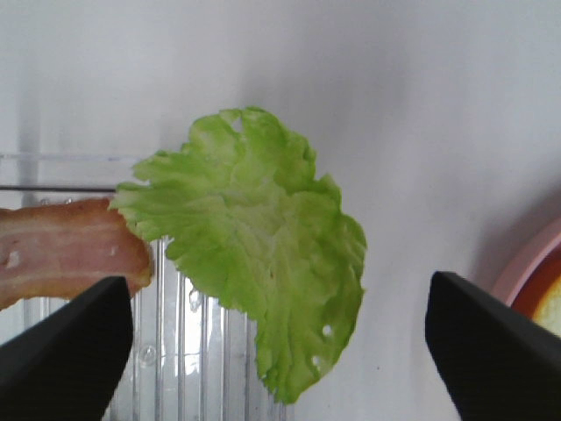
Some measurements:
[request] In the approach direction, what's the distance between the fingertips and the bacon seen at (59, 249)?
[reply] 8.3 cm
[request] I'm aiming for the bacon seen at (59, 249): left or right from here?
[reply] Left
